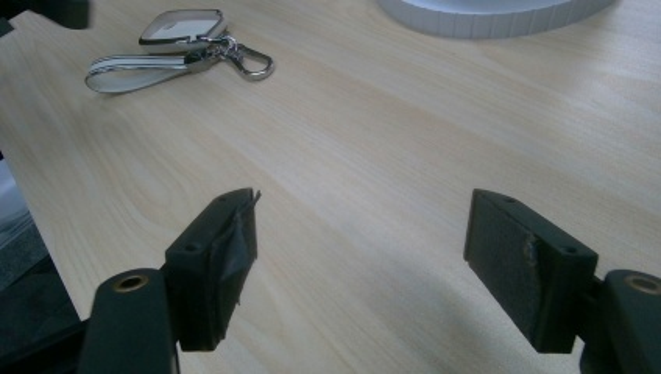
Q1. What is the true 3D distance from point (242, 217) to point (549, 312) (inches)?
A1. 2.8 in

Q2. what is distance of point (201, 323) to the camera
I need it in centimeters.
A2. 6.8 cm

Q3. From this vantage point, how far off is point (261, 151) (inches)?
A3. 7.5 in

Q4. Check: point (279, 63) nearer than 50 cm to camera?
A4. yes

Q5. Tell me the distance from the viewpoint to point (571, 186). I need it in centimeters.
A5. 14.4 cm

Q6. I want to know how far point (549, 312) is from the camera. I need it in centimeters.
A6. 6.9 cm

